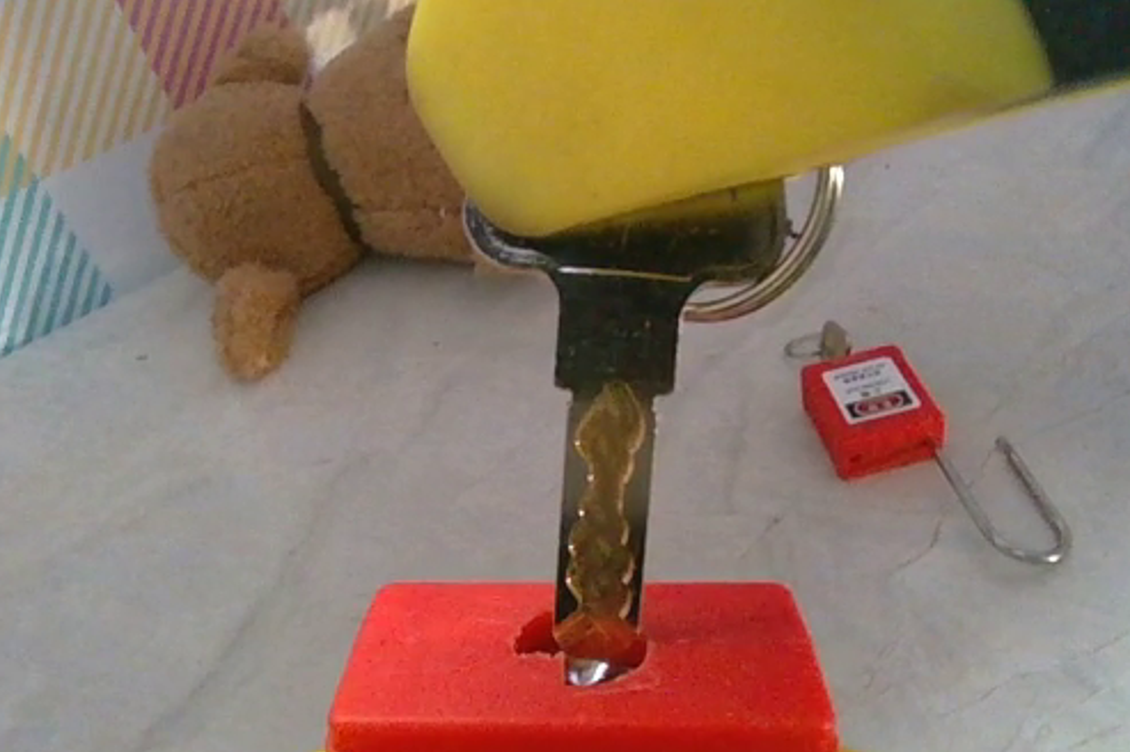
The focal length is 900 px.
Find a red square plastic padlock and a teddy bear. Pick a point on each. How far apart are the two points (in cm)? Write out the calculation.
Red square plastic padlock: at (879, 423), depth: about 31.9 cm
Teddy bear: at (287, 175), depth: about 45.8 cm
Offset in the image plane: about 28.7 cm
Depth offset = 45.8 - 31.9 = 13.9 cm
Straight-line distance = sqrt(offset in the image plane^2 + depth offset^2) = sqrt(28.7^2 + 13.9^2) = 31.9 cm
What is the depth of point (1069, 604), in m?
0.27
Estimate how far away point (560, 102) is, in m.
0.06
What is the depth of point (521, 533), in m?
0.34
